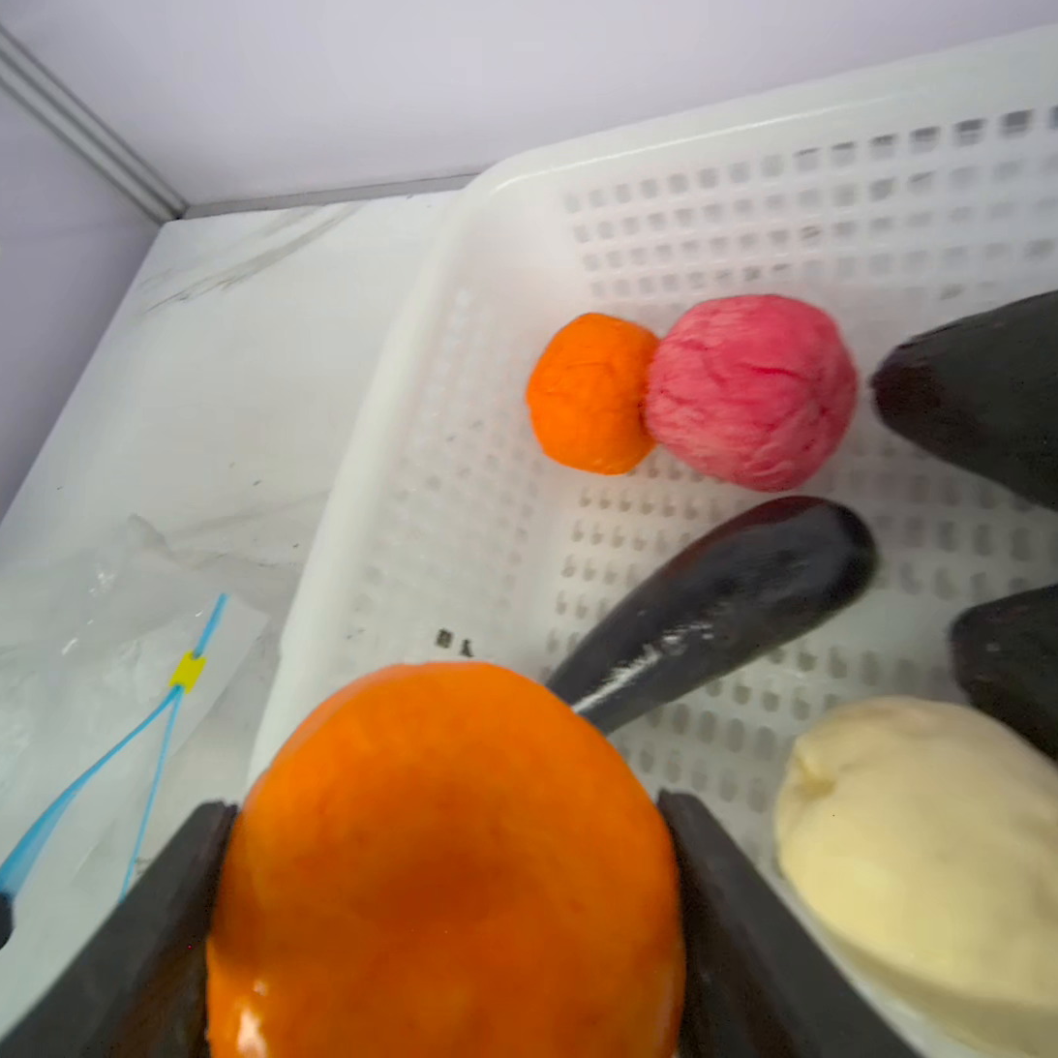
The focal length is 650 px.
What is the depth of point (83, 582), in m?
0.50
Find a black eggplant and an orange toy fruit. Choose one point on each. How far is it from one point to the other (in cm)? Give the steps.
Black eggplant: at (783, 563), depth ≈ 21.0 cm
Orange toy fruit: at (447, 906), depth ≈ 7.0 cm
Gap across the image ≈ 11.1 cm
Depth gap = 21.0 - 7.0 = 14.0 cm
Straight-line distance = √(gap across the image² + depth gap²) = √(11.1² + 14.0²) = 17.9 cm
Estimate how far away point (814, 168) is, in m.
0.22
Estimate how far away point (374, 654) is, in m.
0.24
